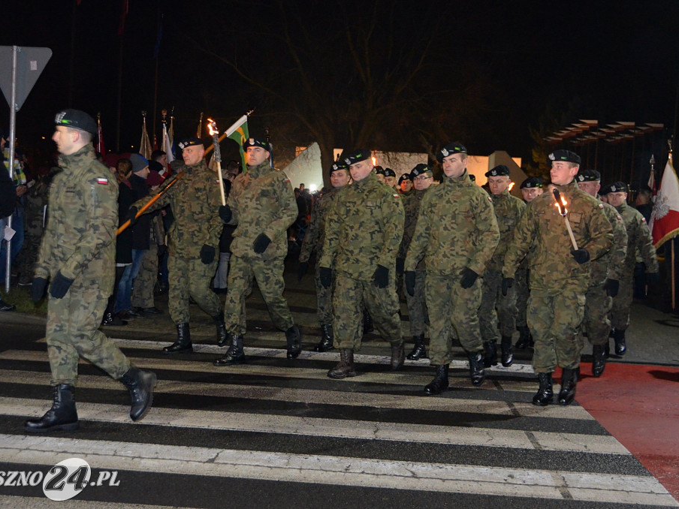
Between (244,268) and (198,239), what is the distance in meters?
0.77

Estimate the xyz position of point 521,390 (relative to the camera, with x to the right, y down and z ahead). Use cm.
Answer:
(173, 130, 747)

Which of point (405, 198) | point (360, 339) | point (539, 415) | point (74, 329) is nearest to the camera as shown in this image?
point (74, 329)

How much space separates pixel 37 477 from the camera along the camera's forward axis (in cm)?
464

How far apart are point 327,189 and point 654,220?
258 inches

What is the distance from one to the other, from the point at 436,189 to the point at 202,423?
10.2ft

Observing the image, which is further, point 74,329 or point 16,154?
point 16,154

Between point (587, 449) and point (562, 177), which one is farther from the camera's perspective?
point (562, 177)

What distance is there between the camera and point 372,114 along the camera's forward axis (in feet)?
103

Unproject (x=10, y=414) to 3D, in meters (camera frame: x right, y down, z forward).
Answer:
(-2.44, 1.18, 5.84)

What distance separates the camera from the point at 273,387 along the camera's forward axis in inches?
279

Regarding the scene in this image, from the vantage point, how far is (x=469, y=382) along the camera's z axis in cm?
774

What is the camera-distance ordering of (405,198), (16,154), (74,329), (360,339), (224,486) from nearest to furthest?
(224,486) < (74,329) < (360,339) < (405,198) < (16,154)

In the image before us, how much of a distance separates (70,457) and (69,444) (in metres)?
0.28

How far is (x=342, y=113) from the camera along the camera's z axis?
3228 centimetres

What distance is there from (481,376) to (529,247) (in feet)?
4.49

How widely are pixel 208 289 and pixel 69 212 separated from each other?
3.03 meters

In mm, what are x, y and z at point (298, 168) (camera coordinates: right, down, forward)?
(-1462, -3075, 28125)

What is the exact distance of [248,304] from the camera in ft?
41.6

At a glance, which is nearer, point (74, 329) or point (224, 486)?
point (224, 486)

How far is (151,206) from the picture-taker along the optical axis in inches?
344

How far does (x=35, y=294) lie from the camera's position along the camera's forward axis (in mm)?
5513

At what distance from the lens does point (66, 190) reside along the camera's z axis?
18.3ft
